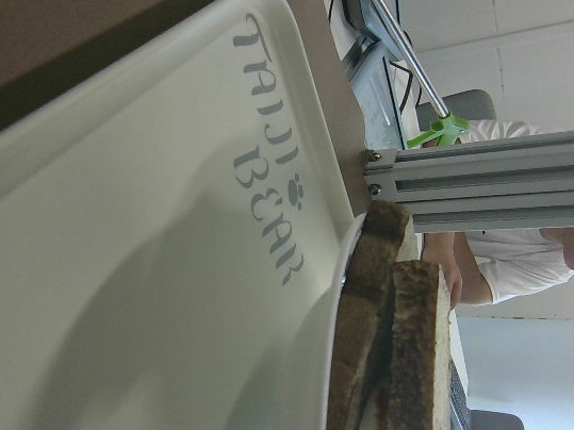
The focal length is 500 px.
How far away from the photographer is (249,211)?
231 mm

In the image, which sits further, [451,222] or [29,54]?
[451,222]

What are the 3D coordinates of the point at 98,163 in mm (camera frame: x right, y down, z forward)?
(-57, -16, 150)

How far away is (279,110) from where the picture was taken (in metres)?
0.267

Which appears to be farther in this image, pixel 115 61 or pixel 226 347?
pixel 226 347

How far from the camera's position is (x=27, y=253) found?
126mm

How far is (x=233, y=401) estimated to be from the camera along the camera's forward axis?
8.11 inches

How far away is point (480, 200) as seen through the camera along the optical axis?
36.1 cm

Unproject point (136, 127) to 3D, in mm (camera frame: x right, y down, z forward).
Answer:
(-50, -29, 166)

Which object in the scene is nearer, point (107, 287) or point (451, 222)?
point (107, 287)

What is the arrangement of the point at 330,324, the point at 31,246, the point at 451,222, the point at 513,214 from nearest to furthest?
the point at 31,246 < the point at 330,324 < the point at 513,214 < the point at 451,222

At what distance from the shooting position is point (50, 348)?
13.0 cm

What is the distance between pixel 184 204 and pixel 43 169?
0.202 feet

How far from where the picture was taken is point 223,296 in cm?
20.5

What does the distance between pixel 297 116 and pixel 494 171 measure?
0.501 feet

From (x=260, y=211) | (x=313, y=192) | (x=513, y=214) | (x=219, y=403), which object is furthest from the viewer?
(x=513, y=214)

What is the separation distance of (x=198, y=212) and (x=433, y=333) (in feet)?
0.325

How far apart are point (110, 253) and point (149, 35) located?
81 mm

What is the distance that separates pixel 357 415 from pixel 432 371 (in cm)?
2.4

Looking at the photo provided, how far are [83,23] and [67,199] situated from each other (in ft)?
0.179

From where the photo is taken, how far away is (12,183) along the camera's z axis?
0.405 ft

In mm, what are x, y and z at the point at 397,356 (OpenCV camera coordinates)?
(32, 41, 142)

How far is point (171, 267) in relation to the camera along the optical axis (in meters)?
0.177
